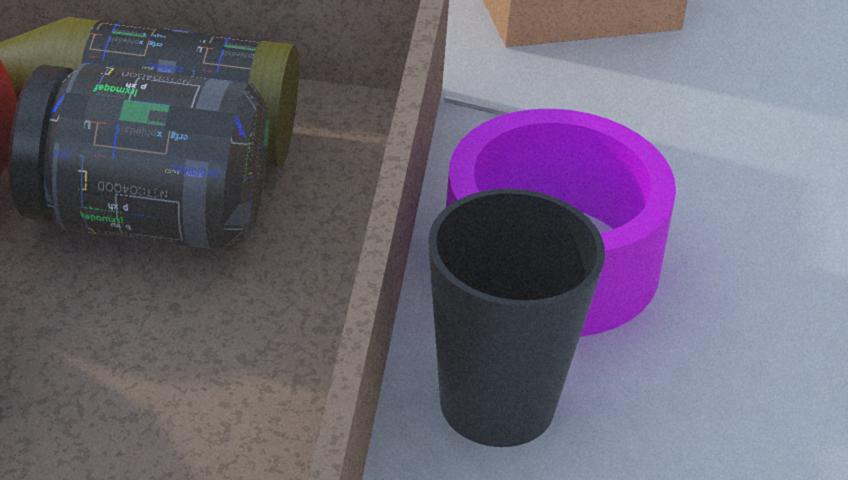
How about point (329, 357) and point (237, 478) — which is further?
point (329, 357)

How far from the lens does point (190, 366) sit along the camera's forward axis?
2.402 ft

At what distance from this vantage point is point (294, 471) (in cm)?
69.3

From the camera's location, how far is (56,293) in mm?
760

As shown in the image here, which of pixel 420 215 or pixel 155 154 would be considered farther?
pixel 420 215

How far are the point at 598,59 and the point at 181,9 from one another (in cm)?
21.3

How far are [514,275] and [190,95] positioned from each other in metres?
0.154

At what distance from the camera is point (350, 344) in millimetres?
645

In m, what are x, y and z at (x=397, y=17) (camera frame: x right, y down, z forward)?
(-0.013, -0.106, 0.854)

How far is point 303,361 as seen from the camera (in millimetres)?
738

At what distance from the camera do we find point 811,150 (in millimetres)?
870

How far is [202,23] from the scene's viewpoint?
34.26 inches

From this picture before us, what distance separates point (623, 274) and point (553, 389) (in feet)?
0.242

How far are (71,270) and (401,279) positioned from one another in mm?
142

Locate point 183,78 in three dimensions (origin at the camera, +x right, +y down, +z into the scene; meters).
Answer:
(-0.101, -0.068, 0.755)

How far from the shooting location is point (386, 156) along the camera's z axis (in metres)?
0.727

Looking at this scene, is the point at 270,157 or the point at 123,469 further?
the point at 270,157
